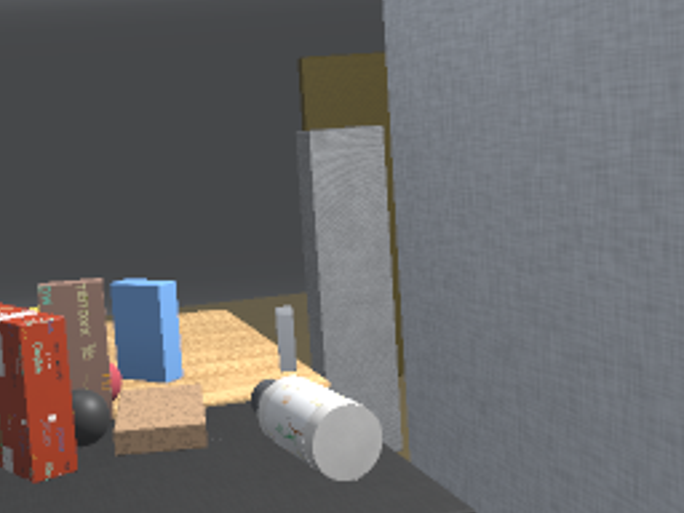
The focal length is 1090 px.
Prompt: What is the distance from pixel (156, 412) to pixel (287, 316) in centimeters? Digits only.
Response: 20.9

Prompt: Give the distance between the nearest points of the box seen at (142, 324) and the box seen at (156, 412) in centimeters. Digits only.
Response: 8.4

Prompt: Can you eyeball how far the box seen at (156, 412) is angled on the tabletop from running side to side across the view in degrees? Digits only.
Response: 81

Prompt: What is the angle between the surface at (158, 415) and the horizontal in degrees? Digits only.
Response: 1

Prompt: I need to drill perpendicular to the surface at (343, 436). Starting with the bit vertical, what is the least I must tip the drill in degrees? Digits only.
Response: 90

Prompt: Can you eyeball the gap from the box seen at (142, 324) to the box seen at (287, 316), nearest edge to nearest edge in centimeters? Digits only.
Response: 8.9

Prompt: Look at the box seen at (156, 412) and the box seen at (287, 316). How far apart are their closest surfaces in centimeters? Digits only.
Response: 11.7

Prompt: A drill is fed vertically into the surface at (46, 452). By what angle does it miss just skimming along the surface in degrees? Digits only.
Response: 1

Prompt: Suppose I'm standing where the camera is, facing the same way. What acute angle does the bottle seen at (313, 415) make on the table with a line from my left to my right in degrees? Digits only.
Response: 63

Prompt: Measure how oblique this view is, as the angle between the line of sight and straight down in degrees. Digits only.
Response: 82

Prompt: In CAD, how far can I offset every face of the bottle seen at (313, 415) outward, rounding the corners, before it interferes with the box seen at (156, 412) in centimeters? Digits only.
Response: 3.5

